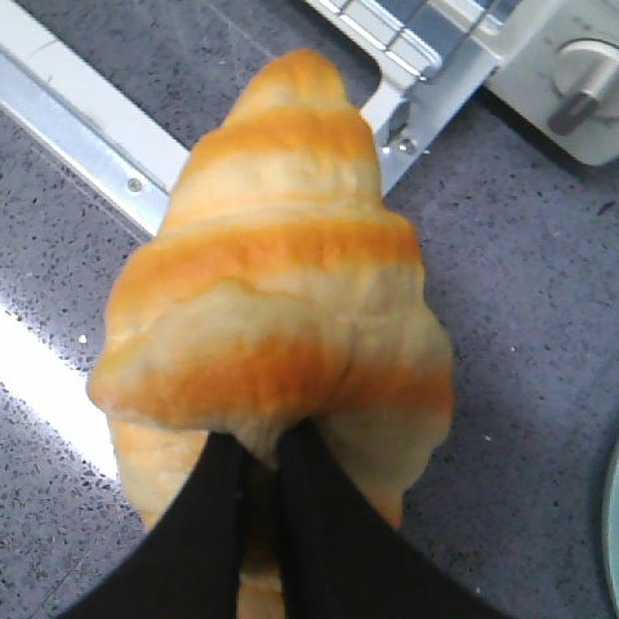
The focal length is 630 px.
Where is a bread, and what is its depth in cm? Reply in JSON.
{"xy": [270, 310], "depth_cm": 10.9}
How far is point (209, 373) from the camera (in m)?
0.11
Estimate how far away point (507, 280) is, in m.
0.32
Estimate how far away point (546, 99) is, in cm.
27.2
